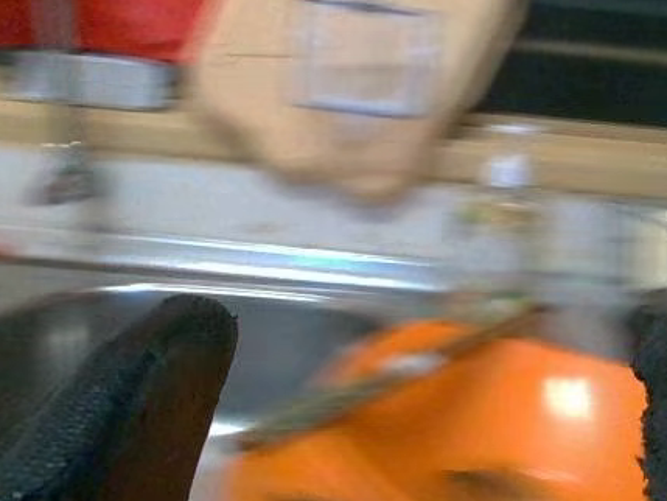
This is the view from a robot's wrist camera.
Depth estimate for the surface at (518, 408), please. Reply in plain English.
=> About 32.9 centimeters.
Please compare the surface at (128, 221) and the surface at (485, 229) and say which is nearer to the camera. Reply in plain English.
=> The surface at (485, 229) is closer.
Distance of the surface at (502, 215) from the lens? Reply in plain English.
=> It's roughly 51.5 centimeters from the lens.
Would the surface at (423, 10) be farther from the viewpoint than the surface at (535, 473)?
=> Yes.
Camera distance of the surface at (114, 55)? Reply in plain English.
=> Approximately 69.0 centimeters.
